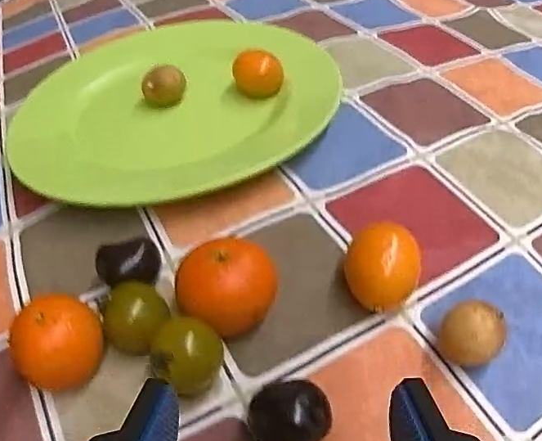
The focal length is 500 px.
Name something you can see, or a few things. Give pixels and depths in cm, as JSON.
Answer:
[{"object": "plum", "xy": [127, 261], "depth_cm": 21.1}, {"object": "small fruit", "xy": [164, 85], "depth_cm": 31.3}, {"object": "pale fruit", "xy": [473, 333], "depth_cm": 17.3}, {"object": "mandarin", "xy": [258, 73], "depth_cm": 31.1}]

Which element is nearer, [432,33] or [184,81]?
[184,81]

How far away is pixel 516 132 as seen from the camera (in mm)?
299

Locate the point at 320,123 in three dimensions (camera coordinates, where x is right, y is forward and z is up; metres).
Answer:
(0.027, 0.272, 0.053)

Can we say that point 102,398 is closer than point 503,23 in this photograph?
Yes

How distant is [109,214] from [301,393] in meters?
0.153

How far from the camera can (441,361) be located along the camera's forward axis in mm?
188

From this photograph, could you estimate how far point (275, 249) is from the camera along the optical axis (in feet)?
0.777

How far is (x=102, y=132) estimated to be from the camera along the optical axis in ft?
1.026

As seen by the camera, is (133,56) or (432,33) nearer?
(133,56)

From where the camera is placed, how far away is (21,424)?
17.7 centimetres

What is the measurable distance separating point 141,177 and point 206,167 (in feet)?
0.116

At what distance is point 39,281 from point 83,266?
2.5 cm

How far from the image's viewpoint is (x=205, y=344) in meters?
0.175

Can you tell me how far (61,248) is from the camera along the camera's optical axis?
9.72 inches

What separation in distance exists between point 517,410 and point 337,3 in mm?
412

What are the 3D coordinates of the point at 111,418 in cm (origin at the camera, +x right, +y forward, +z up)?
(-6.3, 17.9, -7.6)

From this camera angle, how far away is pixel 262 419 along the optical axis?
161 mm
